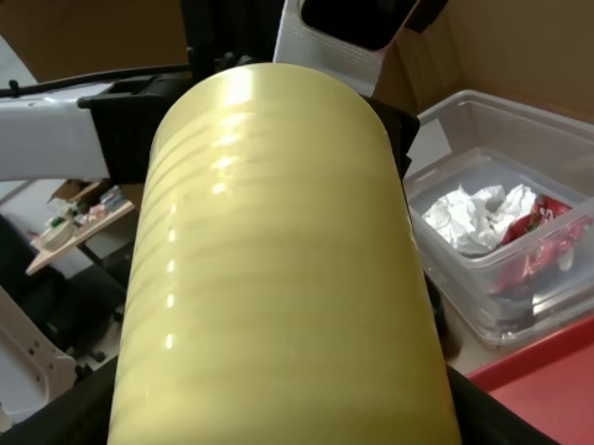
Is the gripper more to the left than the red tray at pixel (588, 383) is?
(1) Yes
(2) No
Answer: (1)
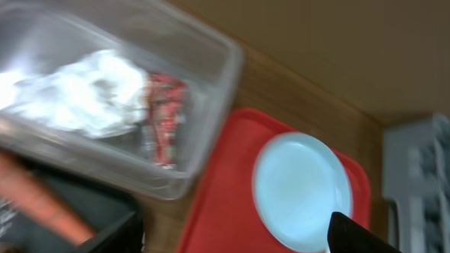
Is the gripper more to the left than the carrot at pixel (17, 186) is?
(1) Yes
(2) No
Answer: (2)
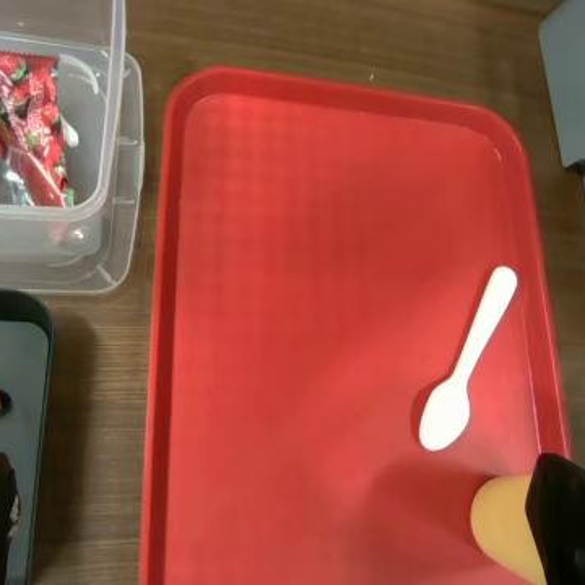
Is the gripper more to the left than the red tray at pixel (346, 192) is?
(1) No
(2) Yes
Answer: (2)
